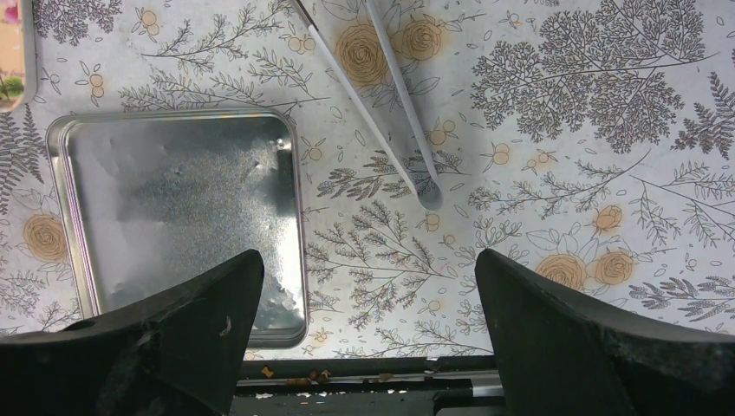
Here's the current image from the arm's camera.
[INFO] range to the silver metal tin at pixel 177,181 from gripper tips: 204 millimetres
